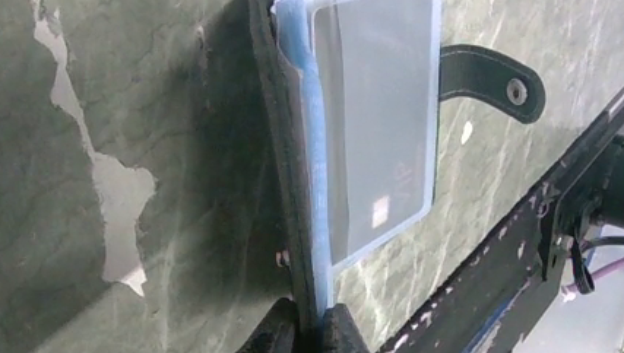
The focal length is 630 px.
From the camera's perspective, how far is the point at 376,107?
0.199 meters

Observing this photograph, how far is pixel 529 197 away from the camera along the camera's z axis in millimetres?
374

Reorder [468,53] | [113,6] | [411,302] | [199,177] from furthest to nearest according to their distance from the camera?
[411,302] → [468,53] → [199,177] → [113,6]

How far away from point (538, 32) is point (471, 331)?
0.548 ft

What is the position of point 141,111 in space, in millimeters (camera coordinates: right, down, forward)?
(-39, -15, 148)

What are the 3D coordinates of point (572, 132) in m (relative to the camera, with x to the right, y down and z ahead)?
(0.168, -0.029, 0.404)

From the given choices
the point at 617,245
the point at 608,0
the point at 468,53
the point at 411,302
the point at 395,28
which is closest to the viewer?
the point at 395,28

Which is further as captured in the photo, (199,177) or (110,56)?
(199,177)

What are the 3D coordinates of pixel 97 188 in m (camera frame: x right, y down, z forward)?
(-0.048, 0.003, 0.144)

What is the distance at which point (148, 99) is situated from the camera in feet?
0.490

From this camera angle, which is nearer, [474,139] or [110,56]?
[110,56]

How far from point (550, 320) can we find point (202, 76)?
41.1cm

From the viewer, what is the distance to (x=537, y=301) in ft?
1.413

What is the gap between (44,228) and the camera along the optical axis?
13.6 cm

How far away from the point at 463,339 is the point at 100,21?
280 mm

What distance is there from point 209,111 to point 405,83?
0.235ft

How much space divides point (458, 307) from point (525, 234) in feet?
0.272

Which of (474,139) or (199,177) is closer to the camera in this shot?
(199,177)

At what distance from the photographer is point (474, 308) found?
0.348m

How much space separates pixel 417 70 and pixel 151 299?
11.0 centimetres

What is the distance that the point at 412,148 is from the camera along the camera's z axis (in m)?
0.221

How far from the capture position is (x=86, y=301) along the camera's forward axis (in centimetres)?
14.9

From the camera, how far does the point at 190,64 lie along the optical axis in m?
0.157
